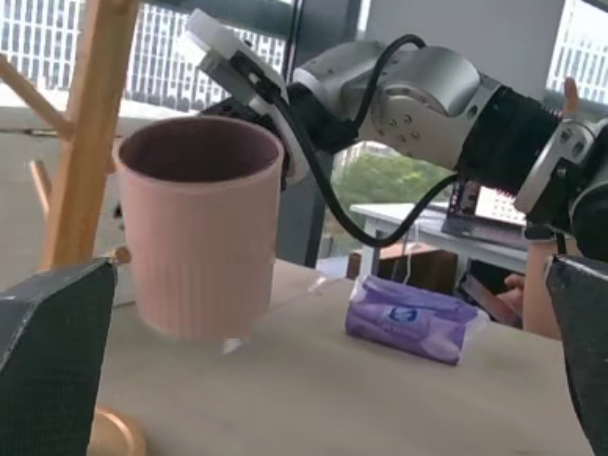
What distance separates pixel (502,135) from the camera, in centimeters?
37.3

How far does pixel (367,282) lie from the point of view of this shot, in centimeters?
65.3

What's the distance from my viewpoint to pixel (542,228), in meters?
0.397

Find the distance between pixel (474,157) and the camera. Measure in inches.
15.0

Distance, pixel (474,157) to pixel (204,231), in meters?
0.180

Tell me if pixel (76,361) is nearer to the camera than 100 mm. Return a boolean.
True

